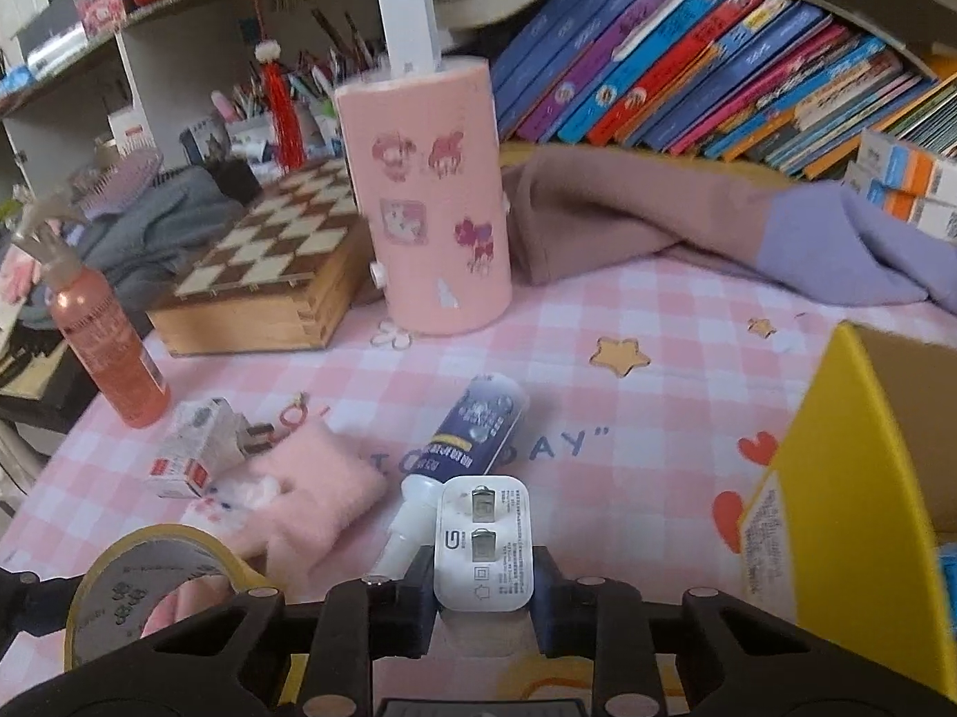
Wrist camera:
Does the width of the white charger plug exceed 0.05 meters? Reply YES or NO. NO
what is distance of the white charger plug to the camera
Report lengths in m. 0.135 meters
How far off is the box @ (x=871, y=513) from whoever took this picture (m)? 0.105 meters
